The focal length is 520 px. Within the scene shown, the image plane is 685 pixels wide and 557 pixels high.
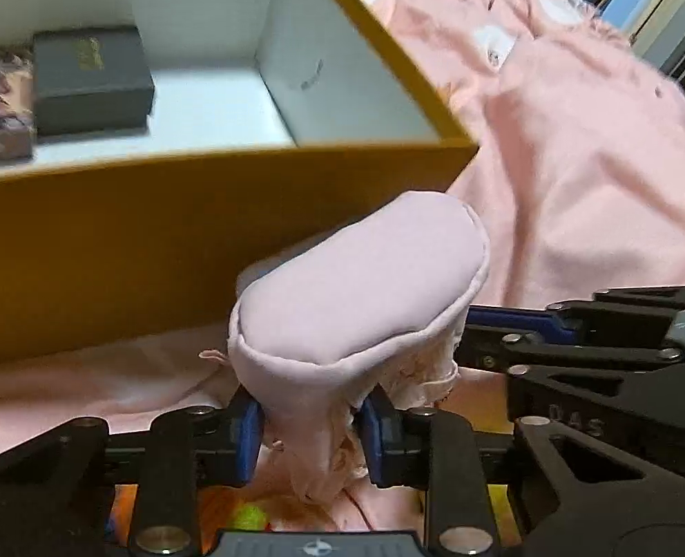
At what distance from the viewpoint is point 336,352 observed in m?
0.120

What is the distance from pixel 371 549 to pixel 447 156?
0.182 metres

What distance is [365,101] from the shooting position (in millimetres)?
285

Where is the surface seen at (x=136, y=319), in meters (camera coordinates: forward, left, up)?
(0.210, 0.088, -0.018)

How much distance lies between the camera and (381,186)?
0.690ft

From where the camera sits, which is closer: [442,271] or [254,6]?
[442,271]

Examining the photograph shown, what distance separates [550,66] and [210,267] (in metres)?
0.467

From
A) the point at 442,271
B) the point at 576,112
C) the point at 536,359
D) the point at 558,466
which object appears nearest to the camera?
the point at 558,466

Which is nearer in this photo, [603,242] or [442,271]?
[442,271]

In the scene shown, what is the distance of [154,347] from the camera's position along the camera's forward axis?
23.2 cm

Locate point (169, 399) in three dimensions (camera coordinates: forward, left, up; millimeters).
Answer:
(226, 79, -56)

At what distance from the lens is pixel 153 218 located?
6.31 inches

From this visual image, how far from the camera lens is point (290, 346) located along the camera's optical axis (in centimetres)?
12.0

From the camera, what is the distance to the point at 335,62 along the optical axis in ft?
0.986

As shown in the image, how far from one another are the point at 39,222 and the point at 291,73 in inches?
9.81

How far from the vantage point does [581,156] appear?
11.46 inches

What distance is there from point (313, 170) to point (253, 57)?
0.803 ft

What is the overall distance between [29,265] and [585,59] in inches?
25.46

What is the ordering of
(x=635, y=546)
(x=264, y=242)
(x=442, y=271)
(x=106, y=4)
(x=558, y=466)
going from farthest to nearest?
1. (x=106, y=4)
2. (x=264, y=242)
3. (x=442, y=271)
4. (x=558, y=466)
5. (x=635, y=546)

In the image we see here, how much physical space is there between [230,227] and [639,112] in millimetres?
326

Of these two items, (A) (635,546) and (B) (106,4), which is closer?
(A) (635,546)

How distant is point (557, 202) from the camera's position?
27.7cm

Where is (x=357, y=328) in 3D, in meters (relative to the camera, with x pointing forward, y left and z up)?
(0.124, -0.004, -0.012)
